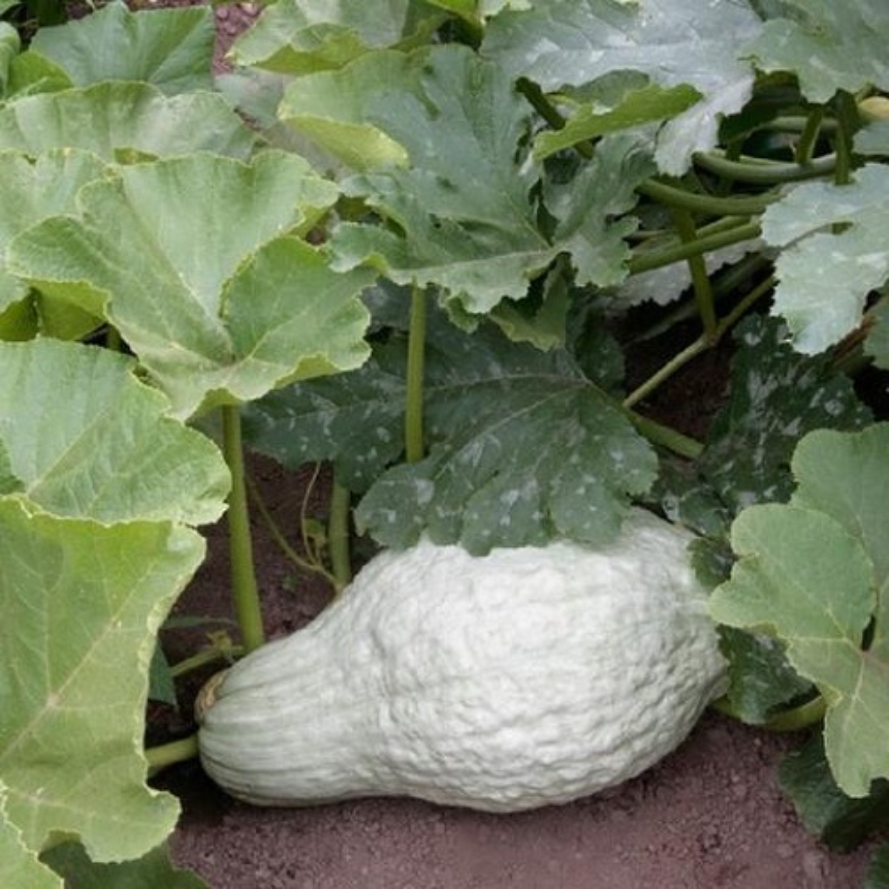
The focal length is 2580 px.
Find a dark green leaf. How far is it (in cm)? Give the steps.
Position in the image: (772, 415)
Opposite edges: (729, 507), (800, 356)
Size in the image = √((800 − 729)² + (507 − 356)²) = 167 px
Physical size ≈ 12.1 cm
Distance = focal length × physical size / size in the image = 2580 × 12.1 / 167 = 186.9 cm
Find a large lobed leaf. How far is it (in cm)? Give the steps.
Position in the image: (477, 445)
Opposite edges: (253, 416), (655, 466)
Size in the image = √((655 − 253)² + (466 − 416)²) = 405 px
Physical size ≈ 29.0 cm
Distance = focal length × physical size / size in the image = 2580 × 29.0 / 405 = 184.7 cm
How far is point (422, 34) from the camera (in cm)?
186.9
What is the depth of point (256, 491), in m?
2.029
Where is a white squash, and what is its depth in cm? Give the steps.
Position in the image: (477, 678)
Opposite edges: (200, 738), (712, 628)
Size in the image = √((712 − 200)² + (738 − 628)²) = 524 px
Physical size ≈ 36.1 cm
Distance = focal length × physical size / size in the image = 2580 × 36.1 / 524 = 177.7 cm
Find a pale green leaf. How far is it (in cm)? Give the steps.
Position in the image: (205, 280)
Opposite edges: (31, 230), (365, 322)
Size in the image = √((365 − 31)² + (322 − 230)²) = 346 px
Physical size ≈ 23.0 cm
Distance = focal length × physical size / size in the image = 2580 × 23.0 / 346 = 171.5 cm
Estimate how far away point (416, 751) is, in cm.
177.2
